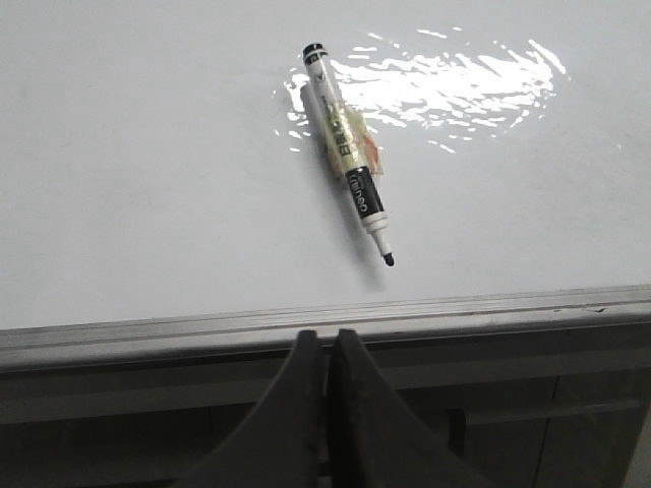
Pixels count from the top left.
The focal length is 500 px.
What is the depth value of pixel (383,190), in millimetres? About 309 millimetres
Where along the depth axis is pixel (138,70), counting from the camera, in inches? About 12.3 inches
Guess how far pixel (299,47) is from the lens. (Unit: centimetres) About 33.0 centimetres
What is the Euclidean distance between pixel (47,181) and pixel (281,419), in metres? About 0.264 metres
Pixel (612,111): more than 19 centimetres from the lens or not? Yes
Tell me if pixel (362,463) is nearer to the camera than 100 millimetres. Yes
